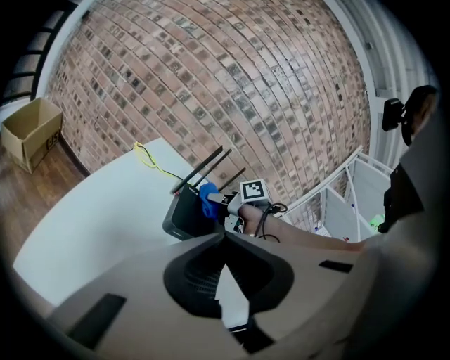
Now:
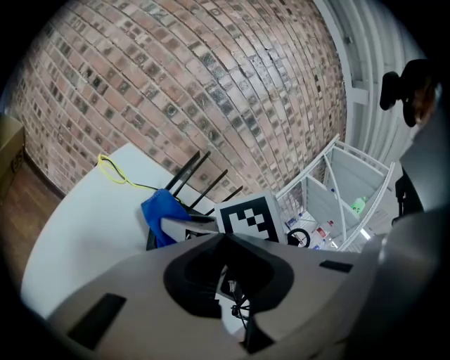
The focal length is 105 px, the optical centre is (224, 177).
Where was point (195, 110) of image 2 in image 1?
[221, 114]
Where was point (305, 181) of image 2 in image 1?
[325, 193]
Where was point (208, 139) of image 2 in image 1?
[231, 141]
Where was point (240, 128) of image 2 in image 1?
[261, 133]
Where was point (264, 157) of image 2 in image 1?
[284, 163]
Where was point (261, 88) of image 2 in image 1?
[282, 96]
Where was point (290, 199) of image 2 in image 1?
[307, 211]
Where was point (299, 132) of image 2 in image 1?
[320, 141]
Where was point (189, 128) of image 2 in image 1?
[215, 130]
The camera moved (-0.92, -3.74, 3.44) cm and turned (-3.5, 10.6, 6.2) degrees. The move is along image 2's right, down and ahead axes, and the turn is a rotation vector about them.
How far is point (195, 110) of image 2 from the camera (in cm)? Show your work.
In image 1: (221, 114)
Lens distortion: too large to triangulate
Estimated depth ≈ 38.9 cm
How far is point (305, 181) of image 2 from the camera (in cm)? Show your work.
In image 1: (325, 193)
Lens distortion: too large to triangulate
Estimated depth ≈ 86.7 cm
